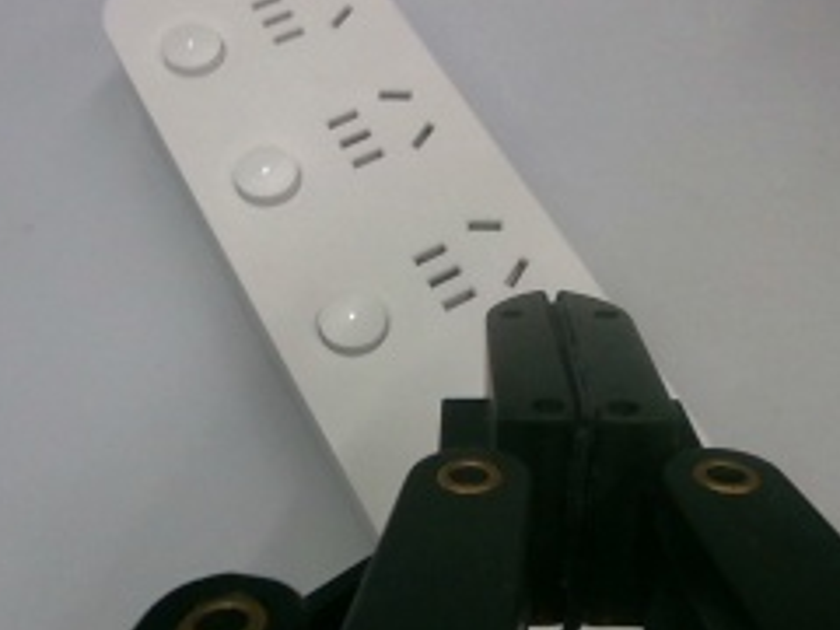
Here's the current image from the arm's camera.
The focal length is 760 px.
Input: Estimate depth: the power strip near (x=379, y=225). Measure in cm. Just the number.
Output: 16.9
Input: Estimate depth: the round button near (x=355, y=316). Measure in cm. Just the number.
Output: 15.9
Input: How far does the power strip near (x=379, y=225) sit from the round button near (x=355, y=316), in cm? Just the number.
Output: 2.4
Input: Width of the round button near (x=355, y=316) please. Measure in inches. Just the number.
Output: 0.5
